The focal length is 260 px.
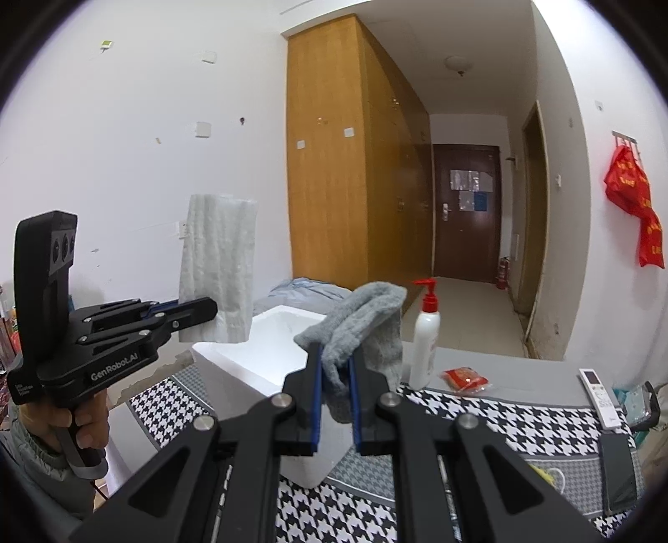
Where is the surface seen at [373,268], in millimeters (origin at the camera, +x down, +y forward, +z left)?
(-99, 1628, -247)

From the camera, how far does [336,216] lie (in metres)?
1.561

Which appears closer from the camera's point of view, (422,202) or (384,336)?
(384,336)

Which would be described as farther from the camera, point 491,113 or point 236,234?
point 491,113

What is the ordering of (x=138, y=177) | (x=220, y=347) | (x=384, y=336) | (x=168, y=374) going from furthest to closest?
(x=168, y=374) → (x=138, y=177) → (x=220, y=347) → (x=384, y=336)

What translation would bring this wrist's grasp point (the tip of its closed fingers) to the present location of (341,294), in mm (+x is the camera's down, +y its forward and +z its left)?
(24, 1430, -43)

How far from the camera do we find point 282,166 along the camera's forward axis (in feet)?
5.257

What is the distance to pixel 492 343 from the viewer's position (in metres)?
1.843

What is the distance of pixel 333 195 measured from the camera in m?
1.527

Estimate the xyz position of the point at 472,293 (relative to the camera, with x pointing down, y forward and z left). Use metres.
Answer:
(0.119, 2.995, -1.798)

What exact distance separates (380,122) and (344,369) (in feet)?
6.008

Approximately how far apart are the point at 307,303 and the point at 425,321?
114.3cm

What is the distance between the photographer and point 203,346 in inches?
11.16

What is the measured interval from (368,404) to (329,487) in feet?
0.894

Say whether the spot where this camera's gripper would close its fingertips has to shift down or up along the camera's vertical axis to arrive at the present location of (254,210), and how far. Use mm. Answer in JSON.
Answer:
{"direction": "up", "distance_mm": 95}

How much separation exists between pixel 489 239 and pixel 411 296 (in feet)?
5.640

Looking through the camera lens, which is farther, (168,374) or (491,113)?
(491,113)

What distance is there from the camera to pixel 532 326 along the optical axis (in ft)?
5.431

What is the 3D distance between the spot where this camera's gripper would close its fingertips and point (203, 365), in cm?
22.2

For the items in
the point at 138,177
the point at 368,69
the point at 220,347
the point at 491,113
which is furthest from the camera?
the point at 491,113

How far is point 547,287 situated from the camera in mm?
1385

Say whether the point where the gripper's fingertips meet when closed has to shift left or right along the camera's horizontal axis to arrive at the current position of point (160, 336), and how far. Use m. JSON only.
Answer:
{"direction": "left", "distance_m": 0.113}

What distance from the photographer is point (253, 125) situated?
1.306 m

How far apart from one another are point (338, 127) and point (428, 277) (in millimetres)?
2720

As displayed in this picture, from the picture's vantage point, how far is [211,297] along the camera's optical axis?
184 mm

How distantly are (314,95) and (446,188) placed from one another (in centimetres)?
267.5

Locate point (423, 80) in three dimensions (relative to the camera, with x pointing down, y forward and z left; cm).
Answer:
(-229.2, 207.1, -100.4)
